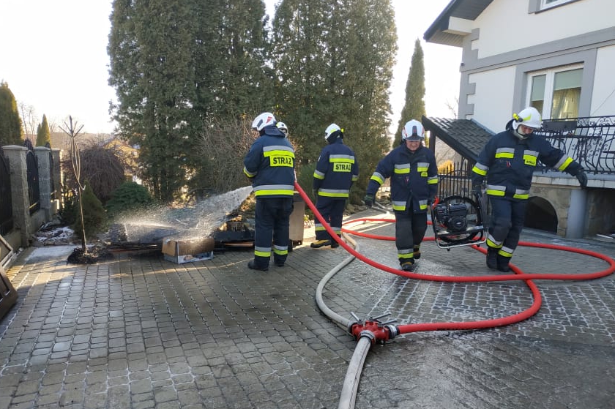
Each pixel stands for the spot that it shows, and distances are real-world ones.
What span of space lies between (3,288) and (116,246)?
2071 millimetres

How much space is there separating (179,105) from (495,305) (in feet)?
35.9

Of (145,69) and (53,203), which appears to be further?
(145,69)

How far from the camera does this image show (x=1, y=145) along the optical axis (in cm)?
721

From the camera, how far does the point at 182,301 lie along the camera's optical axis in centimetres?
462

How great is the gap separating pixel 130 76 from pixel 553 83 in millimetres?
11125

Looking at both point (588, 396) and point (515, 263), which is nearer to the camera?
point (588, 396)

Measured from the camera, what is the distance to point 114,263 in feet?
20.0

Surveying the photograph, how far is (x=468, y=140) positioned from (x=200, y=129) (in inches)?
300

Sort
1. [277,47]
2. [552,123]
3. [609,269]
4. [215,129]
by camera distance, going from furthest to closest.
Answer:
[277,47], [215,129], [552,123], [609,269]

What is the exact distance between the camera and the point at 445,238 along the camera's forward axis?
6.01 m

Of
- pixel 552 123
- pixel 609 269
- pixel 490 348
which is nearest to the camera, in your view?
pixel 490 348

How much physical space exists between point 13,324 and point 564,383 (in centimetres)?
459

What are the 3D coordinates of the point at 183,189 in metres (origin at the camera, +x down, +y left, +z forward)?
(-0.47, 3.80, 13.24)

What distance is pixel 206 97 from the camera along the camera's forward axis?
43.4 feet

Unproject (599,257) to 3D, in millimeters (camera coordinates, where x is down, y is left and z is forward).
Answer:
(766, -4242, 6288)

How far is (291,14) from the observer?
14745 mm

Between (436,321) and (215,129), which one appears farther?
(215,129)

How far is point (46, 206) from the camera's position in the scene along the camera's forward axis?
374 inches

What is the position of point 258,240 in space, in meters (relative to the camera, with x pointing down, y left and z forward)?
(0.48, 0.65, 5.78)

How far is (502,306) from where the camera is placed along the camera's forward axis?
176 inches

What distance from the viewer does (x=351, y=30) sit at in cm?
1510

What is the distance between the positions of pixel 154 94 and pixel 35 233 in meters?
5.77
